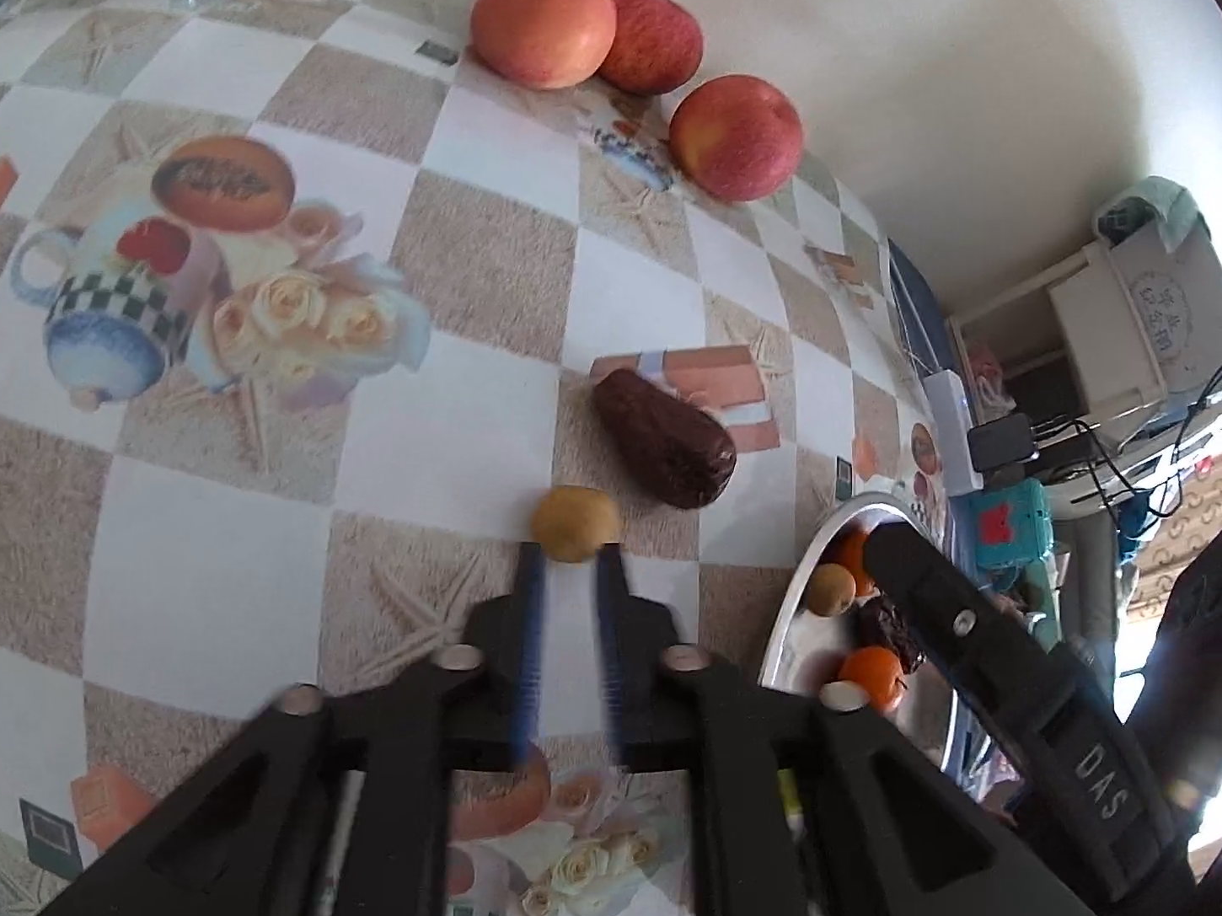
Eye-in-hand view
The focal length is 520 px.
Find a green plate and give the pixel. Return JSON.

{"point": null}

At which pixel can you see a small yellow-brown fruit, and how far away, in centimetres? Return JSON.

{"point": [576, 533], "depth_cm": 14.7}

Locate a dark wrinkled date and estimate the distance from the camera (centimetres). Return JSON.

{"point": [665, 447], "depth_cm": 16.2}

